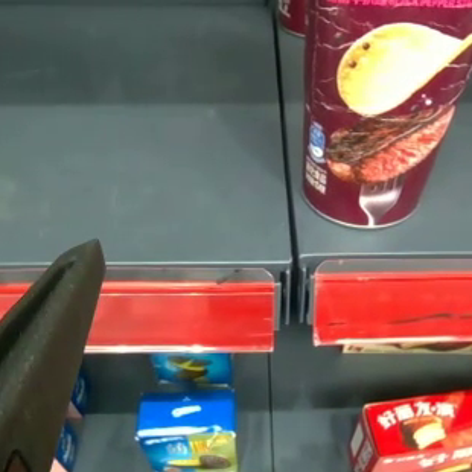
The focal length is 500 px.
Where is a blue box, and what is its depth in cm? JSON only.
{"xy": [184, 420], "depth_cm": 45.5}
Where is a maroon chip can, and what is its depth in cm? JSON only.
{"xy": [392, 47], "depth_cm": 18.3}
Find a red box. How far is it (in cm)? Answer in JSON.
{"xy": [449, 434], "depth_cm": 47.3}
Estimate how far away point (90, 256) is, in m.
0.117
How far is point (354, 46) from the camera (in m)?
0.185
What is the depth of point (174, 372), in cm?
57.5
